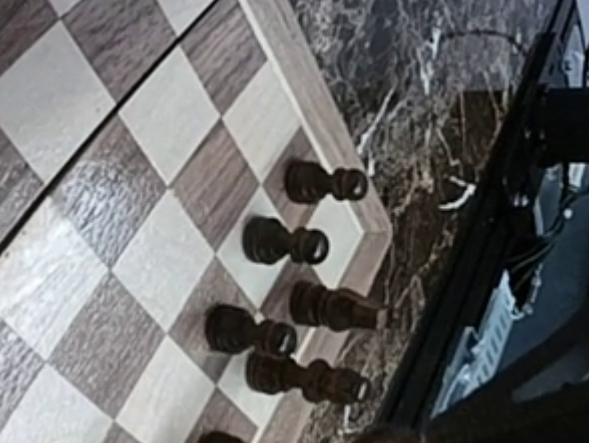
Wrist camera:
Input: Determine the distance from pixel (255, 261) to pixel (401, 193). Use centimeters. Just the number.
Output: 15.3
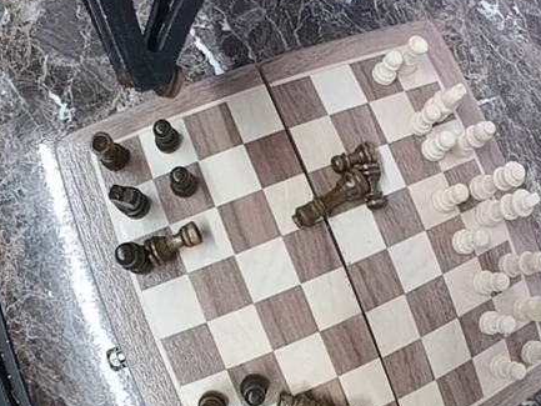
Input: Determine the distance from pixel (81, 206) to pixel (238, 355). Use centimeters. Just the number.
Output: 13.1
